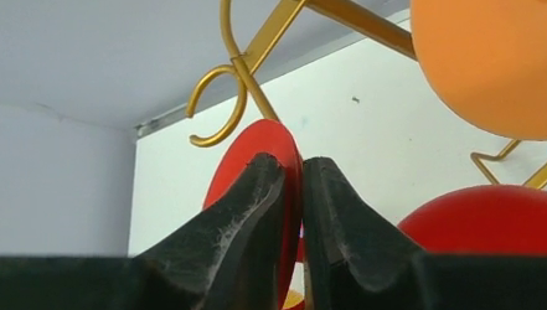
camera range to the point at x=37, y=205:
37 in
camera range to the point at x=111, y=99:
36 in
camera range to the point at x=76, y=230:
38 in
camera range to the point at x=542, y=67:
4 in
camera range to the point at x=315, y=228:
4 in
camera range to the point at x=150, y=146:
38 in
